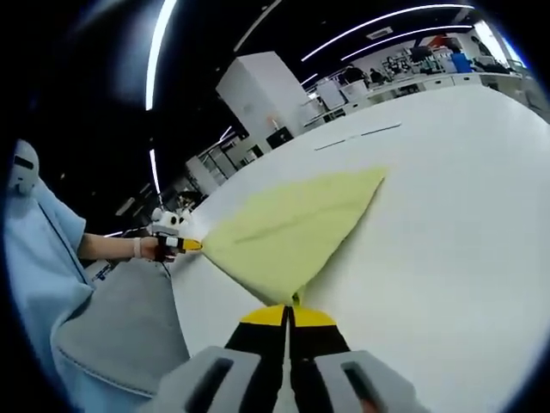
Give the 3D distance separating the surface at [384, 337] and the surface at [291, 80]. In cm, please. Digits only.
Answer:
370.2
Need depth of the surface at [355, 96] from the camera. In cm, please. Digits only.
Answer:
179.1
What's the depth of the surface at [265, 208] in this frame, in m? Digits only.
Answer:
0.347
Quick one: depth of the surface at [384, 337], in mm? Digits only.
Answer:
77
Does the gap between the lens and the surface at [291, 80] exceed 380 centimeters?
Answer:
no
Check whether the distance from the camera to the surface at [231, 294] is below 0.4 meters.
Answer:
yes
